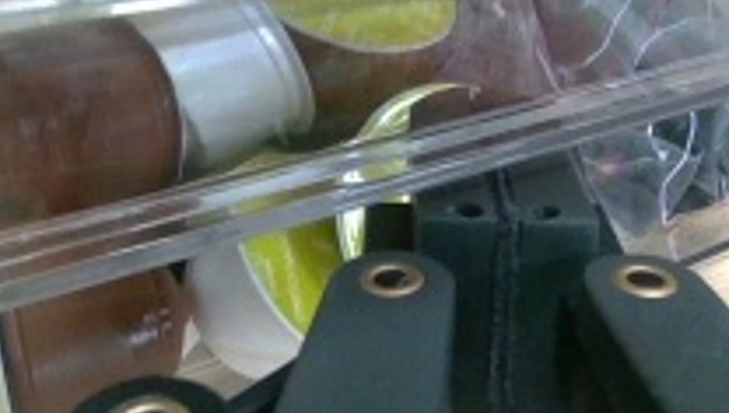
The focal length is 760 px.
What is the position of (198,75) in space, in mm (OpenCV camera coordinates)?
(-37, -29, 171)

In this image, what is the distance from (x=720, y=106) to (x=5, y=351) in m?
0.209

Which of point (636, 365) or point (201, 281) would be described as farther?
point (201, 281)

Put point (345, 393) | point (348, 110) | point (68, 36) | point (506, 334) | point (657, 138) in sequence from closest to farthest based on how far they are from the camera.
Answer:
point (345, 393)
point (506, 334)
point (68, 36)
point (348, 110)
point (657, 138)

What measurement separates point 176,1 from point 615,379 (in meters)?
0.138

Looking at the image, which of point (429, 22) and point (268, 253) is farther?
point (429, 22)

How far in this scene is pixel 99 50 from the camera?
0.539 feet

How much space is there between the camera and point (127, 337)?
14.4cm

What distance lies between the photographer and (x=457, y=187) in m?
0.095

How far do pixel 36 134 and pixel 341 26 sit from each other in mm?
68

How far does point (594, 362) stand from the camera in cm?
7.3

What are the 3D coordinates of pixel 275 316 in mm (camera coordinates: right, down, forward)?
(-17, 21, 151)

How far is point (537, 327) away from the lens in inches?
3.44

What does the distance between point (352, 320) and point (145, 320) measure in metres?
0.085

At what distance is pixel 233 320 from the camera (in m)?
0.160

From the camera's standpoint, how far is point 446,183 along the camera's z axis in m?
0.096

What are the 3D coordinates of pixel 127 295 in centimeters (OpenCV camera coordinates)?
(-4.4, 1.7, 14.7)

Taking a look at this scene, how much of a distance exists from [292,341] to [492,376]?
0.070m

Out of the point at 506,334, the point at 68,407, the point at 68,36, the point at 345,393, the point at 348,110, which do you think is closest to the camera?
the point at 345,393

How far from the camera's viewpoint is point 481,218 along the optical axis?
0.087 m

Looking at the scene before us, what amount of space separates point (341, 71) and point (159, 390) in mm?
120

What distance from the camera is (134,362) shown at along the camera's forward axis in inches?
5.72
